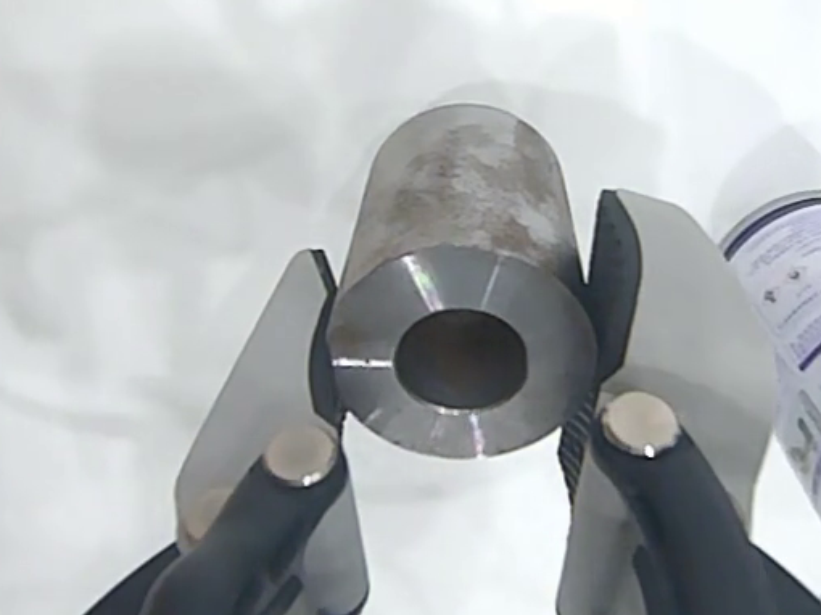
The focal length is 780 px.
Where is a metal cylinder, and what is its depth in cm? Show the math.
Position in the image: (462, 343)
Endpoints: (333, 305), (579, 260)
Size in the image = sqrt((579 - 333)^2 + (305 - 260)^2) = 250 px
Real size ≈ 3.3 cm
Depth = focal length * real size / size in the image = 780 * 3.3 / 250 = 10.3 cm
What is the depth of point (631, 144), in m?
0.163
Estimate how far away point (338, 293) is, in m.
0.107
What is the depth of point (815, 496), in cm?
13.5
